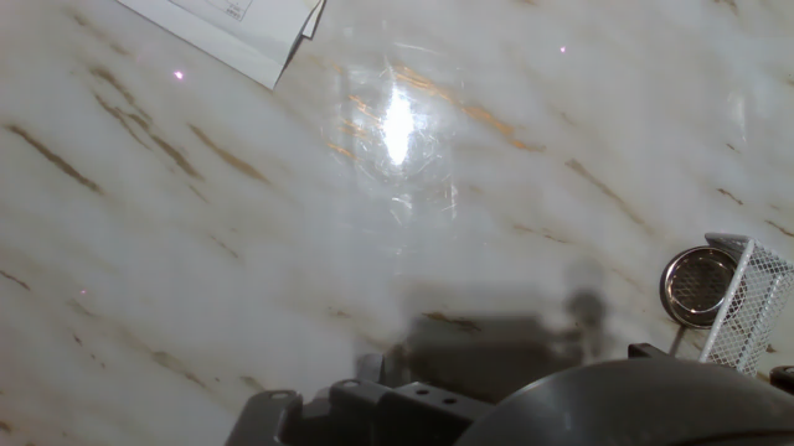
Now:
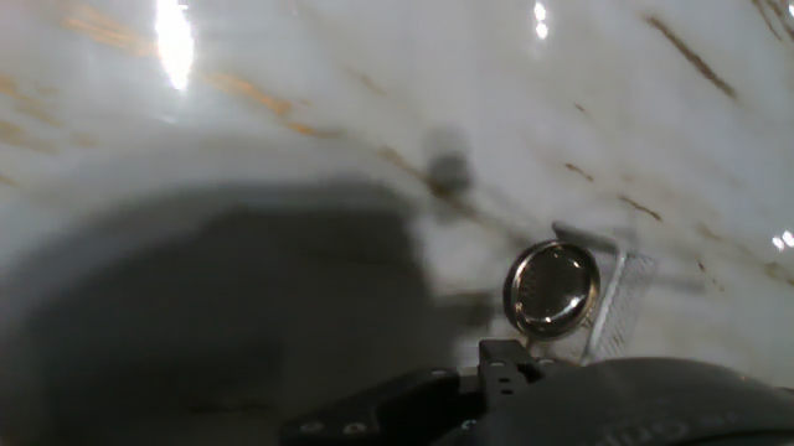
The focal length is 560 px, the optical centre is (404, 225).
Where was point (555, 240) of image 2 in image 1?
[703, 246]
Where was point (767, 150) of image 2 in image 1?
out of view
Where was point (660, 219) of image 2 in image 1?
out of view
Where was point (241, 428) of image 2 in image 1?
[453, 338]
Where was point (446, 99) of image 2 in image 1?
[621, 133]
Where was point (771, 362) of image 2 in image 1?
out of view
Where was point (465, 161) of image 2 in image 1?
[633, 177]
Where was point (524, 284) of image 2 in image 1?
[678, 282]
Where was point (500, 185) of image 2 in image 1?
[661, 198]
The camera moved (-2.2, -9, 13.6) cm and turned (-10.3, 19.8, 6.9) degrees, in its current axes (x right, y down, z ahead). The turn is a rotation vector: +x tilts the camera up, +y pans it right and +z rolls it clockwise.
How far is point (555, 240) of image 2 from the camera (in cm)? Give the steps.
In image 1: (703, 246)
Lens distortion: small
Without the rotation = (703, 246) rotated by (10.3, -19.8, -6.9) degrees = (483, 125)
Parallax in y = 125 − 240 = -115 px
Pixels from centre = 125 − 225 = -100 px
Depth = (focal length × move down − pixels from centre × move ahead) / parallax = (560 × (-9) − (-100) × 13.6) / (-115) = (-5040 − (-1360)) / (-115) = -3680 / (-115) = 32.0 cm
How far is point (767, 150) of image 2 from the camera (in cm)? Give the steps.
In image 1: out of view, so can't triangulate
Depth ≈ 37.6 cm
